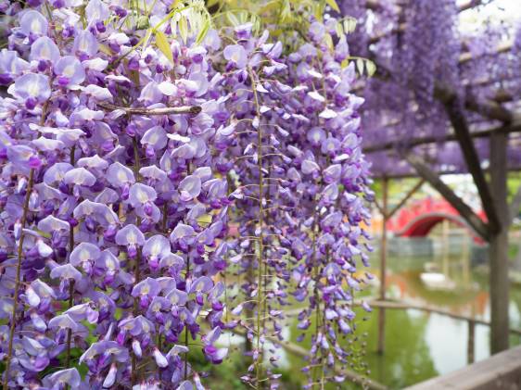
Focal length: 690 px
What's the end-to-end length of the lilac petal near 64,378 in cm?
2.2 cm
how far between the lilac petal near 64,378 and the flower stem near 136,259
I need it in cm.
8.2 cm
